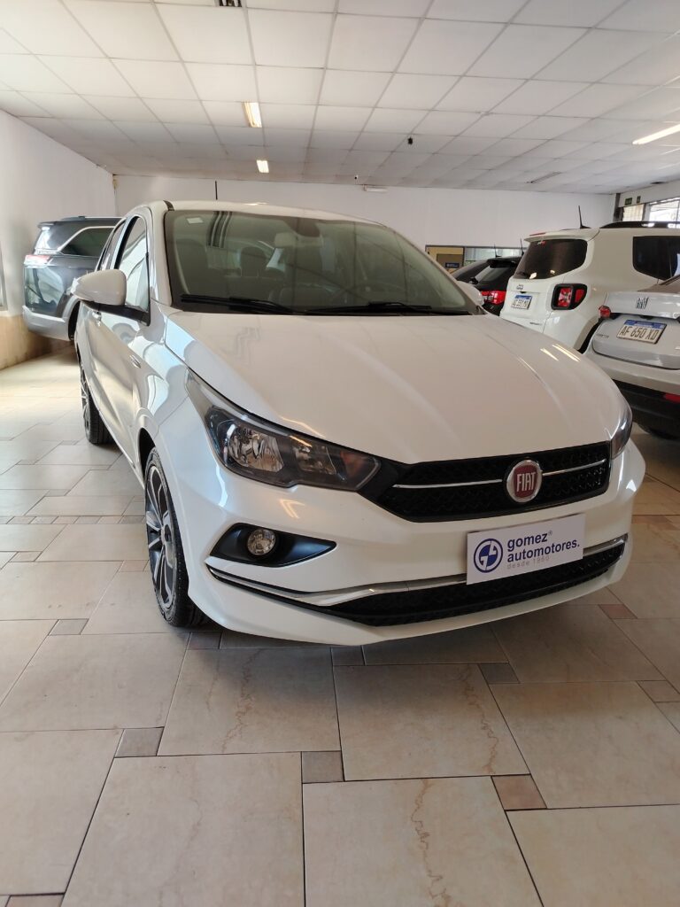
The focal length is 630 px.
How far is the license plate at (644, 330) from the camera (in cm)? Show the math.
Edge pixels: (621, 327), (662, 334)
Actual span ≈ 27.3 cm
Span in the image = sqrt((662 - 621)^2 + (334 - 327)^2) = 42 px
Distance from the camera = focal length * actual span / span in the image = 630 * 27.3 / 42 = 409.5 cm
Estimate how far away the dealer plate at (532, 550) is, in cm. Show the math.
Edge pixels: (466, 559), (584, 539)
Actual span ≈ 31.8 cm
Span in the image = sqrt((584 - 466)^2 + (559 - 539)^2) = 120 px
Distance from the camera = focal length * actual span / span in the image = 630 * 31.8 / 120 = 166.9 cm
